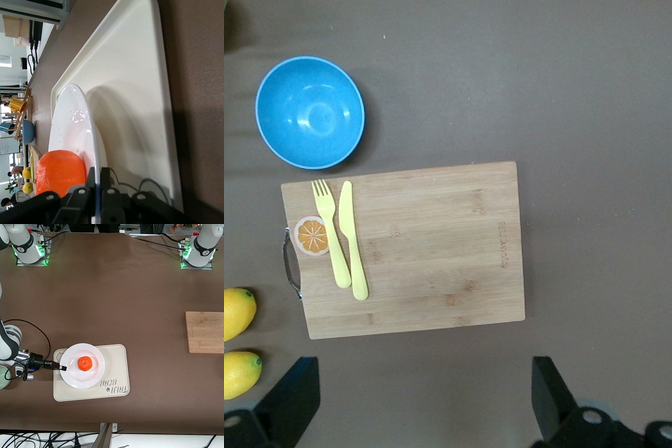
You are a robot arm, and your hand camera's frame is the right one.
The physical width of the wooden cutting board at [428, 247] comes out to 0.324 metres.
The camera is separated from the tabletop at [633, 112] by 0.501 metres.
